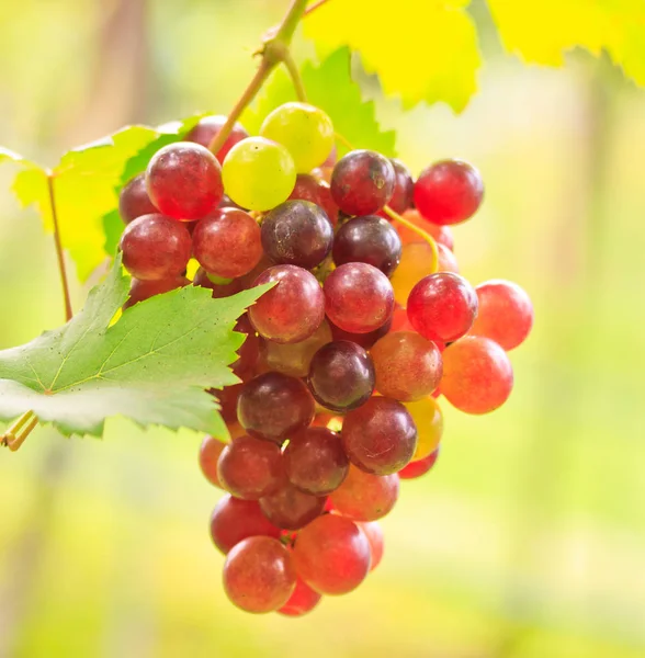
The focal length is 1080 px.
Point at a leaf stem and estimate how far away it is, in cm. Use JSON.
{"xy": [59, 249], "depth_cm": 30.3}
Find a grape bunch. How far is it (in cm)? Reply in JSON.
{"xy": [321, 336], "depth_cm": 26.1}
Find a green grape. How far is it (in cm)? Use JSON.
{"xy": [301, 133], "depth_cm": 26.6}
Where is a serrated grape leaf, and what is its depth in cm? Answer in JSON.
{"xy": [329, 99], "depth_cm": 31.5}
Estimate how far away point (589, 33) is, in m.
0.33
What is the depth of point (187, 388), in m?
0.23
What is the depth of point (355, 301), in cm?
24.5
